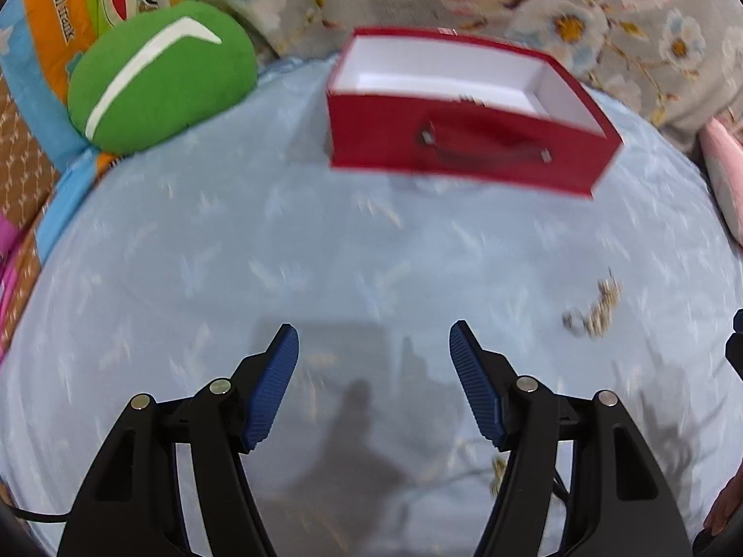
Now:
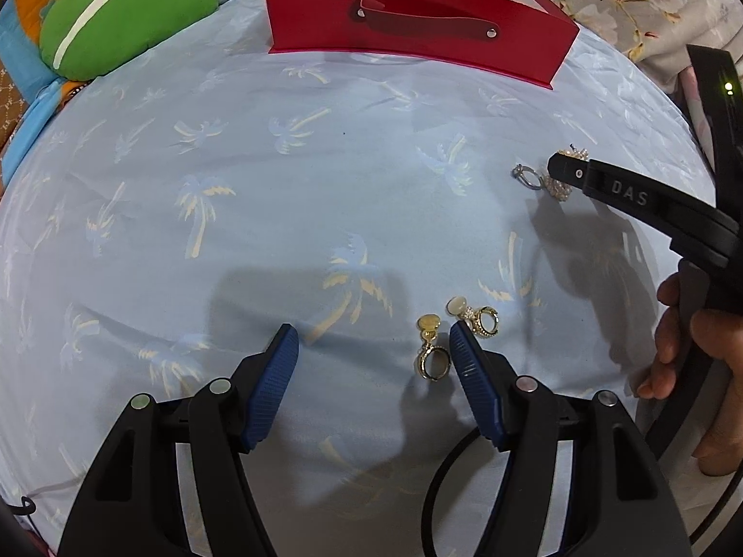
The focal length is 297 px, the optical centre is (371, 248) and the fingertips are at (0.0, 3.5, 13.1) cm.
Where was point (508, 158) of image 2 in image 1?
[560, 306]
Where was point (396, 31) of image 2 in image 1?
[461, 158]
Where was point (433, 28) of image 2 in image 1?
[495, 157]
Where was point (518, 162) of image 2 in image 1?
[567, 306]
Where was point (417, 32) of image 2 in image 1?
[480, 160]
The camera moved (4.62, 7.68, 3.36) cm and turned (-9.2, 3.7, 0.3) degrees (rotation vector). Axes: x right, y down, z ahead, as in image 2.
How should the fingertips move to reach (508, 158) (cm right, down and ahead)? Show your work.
In image 1: (560, 306)
Lens distortion: too large to triangulate
Depth ≈ 18.9 cm
Right of the camera ≈ 9.7 cm
Down from the camera ≈ -6.5 cm
From the fingertips = (right, down, depth) − fingertips = (9.7, -6.5, 18.9) − (0.0, 3.5, 13.1) = (9.7, -10.0, 5.8) cm
Between the fingers? no
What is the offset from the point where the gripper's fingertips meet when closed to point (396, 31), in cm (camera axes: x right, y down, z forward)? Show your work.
In image 1: (461, 158)
Lens distortion: too large to triangulate
Depth ≈ 22.2 cm
Right of the camera ≈ 2.3 cm
Down from the camera ≈ -20.3 cm
From the fingertips = (right, down, depth) − fingertips = (2.3, -20.3, 22.2) − (0.0, 3.5, 13.1) = (2.3, -23.8, 9.1) cm
Between the fingers? no
